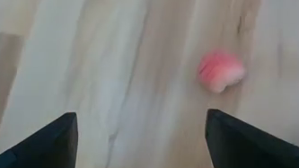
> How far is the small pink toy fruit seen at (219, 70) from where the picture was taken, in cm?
17.5 centimetres
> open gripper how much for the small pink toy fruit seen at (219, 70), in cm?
2.7 centimetres
